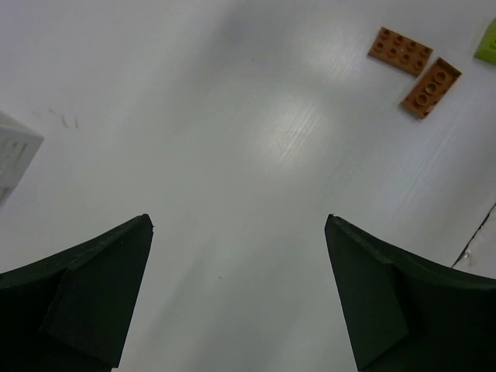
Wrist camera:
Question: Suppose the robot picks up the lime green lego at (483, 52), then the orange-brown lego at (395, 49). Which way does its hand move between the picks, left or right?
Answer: left

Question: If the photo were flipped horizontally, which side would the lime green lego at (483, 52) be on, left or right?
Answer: left

